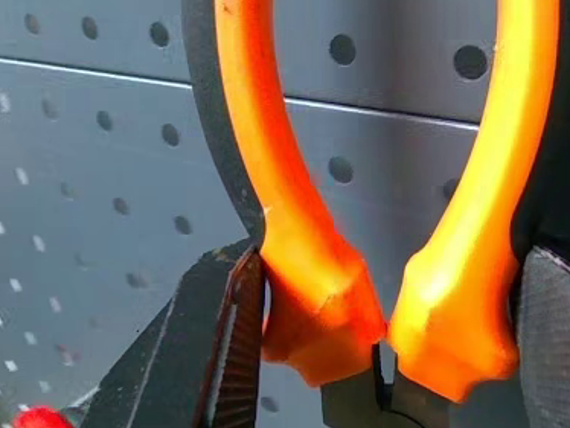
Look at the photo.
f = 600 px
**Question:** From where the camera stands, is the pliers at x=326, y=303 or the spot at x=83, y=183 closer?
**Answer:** The pliers at x=326, y=303.

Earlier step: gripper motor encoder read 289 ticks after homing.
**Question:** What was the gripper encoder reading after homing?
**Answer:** It read 289 ticks after homing.

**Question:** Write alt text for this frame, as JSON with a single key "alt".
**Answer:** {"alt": "Close-up of orange and black tool handles between dark gripper fingers, in front of a grey pegboard"}

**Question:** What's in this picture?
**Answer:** A gripper's dark fingers are on either side of a hand tool with curved orange and black handles, with a grey panel full of holes behind it.

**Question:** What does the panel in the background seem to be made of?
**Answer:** It looks like perforated sheet metal with a grey finish.

